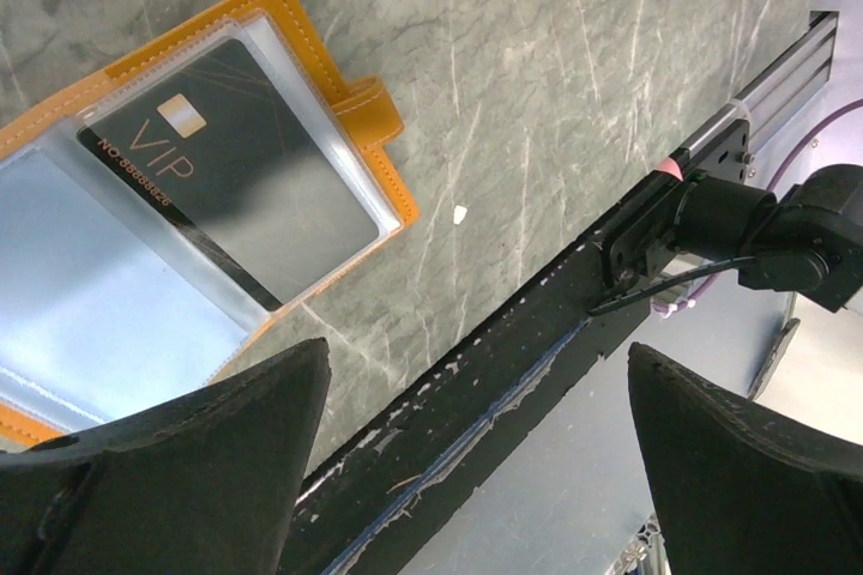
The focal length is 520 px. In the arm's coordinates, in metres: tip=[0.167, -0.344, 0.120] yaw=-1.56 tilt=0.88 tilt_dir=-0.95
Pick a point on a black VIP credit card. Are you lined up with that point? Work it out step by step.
Black VIP credit card: at (204, 143)
Spot straight below the gripper: (324, 265)
Gap right in the picture ~ -0.035 m
Gap up in the picture ~ 0.052 m
Picture right, in the arm's axes = (cos(yaw), sin(yaw)) = (cos(-1.56), sin(-1.56)) = (0.011, -1.000)
Picture up, in the arm's axes = (-sin(yaw), cos(yaw)) = (1.000, 0.011)
Move = gap right * picture right + gap up * picture up = -0.035 * (0.011, -1.000) + 0.052 * (1.000, 0.011) = (0.052, 0.036) m
Goal = tip + move = (0.167, -0.344) + (0.052, 0.036) = (0.219, -0.308) m
Length of the move = sqrt(0.052**2 + 0.036**2) = 0.063 m
Lined up (within 0.02 m)? 0.063 >= 0.02, so no
